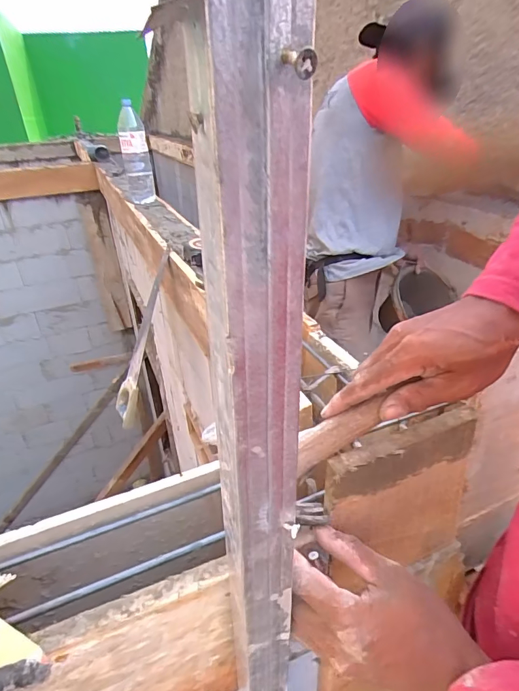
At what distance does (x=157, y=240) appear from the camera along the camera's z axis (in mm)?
1122

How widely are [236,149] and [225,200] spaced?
0.053 ft

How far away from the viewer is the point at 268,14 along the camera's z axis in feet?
0.381

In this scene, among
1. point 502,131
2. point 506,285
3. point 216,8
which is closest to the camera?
point 216,8

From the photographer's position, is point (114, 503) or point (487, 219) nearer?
point (114, 503)

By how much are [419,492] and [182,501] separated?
221 mm

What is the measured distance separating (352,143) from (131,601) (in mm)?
1090

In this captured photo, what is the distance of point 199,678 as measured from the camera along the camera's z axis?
0.371 m

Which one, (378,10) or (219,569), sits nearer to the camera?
(219,569)

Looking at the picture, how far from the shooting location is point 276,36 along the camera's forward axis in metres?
0.120

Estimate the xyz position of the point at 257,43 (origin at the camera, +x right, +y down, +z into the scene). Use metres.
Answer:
(0.000, -0.087, 0.119)

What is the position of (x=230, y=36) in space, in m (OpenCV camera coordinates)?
(-0.008, -0.087, 0.116)

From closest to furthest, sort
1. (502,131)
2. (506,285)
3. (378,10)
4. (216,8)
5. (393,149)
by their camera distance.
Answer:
1. (216,8)
2. (506,285)
3. (393,149)
4. (502,131)
5. (378,10)

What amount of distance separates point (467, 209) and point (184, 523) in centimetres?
122.5

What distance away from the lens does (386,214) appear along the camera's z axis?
1171 millimetres

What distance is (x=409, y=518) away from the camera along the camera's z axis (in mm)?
398

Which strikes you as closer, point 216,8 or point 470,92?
point 216,8

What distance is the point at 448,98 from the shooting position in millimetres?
1362

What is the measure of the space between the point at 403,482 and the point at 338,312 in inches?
32.47

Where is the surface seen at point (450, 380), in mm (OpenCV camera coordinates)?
(144, 26, 314)

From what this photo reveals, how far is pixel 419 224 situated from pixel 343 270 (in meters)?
0.483

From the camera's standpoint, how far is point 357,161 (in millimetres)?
1086

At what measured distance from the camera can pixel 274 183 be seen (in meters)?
0.142
